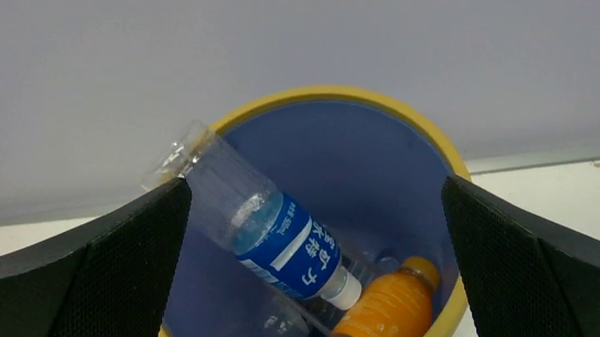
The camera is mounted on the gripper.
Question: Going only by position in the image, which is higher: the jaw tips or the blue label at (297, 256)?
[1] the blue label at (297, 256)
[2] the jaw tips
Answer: [2]

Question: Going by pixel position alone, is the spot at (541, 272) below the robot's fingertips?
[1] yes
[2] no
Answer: [1]

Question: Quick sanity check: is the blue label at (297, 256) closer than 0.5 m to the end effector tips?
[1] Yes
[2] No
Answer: [1]

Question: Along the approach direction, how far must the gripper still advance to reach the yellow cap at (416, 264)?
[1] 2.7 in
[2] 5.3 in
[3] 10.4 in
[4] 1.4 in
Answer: [1]

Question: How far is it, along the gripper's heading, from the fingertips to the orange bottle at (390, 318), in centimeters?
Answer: 1.5 cm

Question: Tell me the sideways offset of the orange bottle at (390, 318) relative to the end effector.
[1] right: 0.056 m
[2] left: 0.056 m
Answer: [1]

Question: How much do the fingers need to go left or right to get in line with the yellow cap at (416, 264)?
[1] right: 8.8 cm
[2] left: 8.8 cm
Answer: [1]

